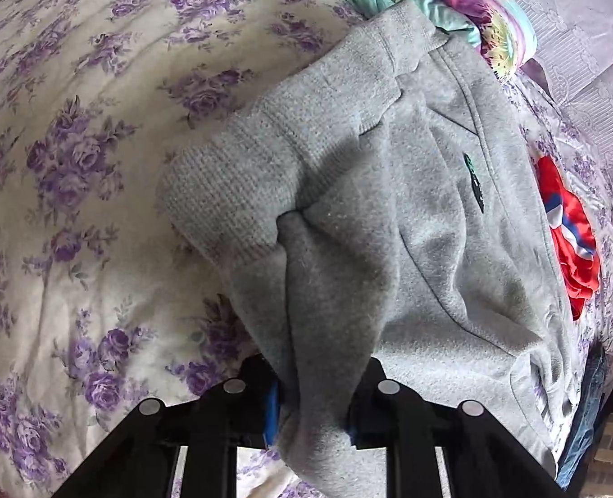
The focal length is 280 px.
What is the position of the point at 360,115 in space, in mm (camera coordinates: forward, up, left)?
(121, 65, -26)

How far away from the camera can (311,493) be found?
130 mm

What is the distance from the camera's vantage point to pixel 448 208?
0.145 meters

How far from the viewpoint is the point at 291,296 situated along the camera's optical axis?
0.096 meters

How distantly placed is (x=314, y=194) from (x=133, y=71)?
0.152 meters

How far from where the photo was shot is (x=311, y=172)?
0.103 meters

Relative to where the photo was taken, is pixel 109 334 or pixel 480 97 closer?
pixel 109 334

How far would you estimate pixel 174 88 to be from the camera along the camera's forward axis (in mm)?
136

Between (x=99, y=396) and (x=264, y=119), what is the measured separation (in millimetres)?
148

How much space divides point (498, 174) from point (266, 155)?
228mm

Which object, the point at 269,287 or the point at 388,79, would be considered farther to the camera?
the point at 388,79

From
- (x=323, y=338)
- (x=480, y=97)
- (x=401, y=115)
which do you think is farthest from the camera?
(x=480, y=97)

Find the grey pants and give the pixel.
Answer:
(402, 242)

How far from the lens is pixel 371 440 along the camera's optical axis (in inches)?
2.52

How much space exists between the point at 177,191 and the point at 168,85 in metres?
0.099

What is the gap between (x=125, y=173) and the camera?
4.70 inches

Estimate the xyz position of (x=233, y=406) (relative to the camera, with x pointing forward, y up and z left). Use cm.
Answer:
(7.0, -4.6, 2.2)

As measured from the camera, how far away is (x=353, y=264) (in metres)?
0.096
